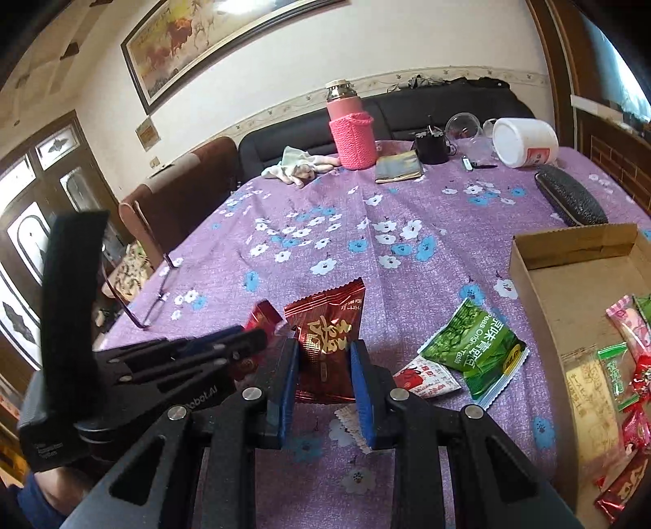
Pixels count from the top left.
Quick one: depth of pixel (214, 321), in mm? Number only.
257
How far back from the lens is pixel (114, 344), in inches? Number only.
11.4
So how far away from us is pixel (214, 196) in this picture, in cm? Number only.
145.7
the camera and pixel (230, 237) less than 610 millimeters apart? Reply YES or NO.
YES
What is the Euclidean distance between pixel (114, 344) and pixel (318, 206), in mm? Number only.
405
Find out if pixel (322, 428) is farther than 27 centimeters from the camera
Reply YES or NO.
NO
